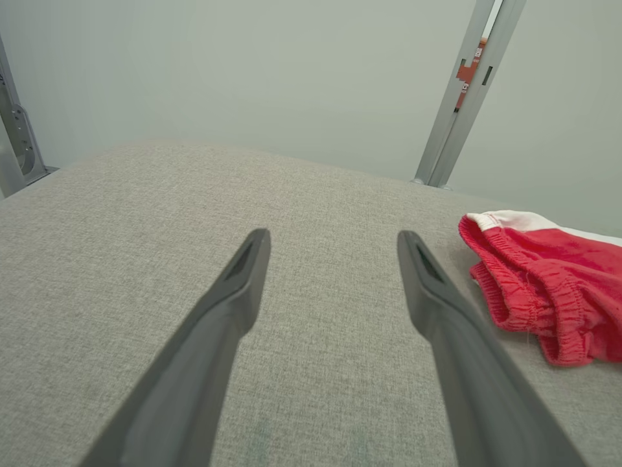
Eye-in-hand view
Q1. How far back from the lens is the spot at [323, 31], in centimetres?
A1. I'd say 58.8 centimetres.

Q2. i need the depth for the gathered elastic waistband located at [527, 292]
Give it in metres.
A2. 0.203 metres, roughly.

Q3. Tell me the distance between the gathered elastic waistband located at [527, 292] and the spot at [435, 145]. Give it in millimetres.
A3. About 548 millimetres apart.

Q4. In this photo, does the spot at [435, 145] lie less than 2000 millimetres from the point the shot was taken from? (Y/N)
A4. Y

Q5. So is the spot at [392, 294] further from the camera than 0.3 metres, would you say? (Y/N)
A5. N

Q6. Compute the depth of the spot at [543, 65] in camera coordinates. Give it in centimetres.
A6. I'd estimate 55.8 centimetres.

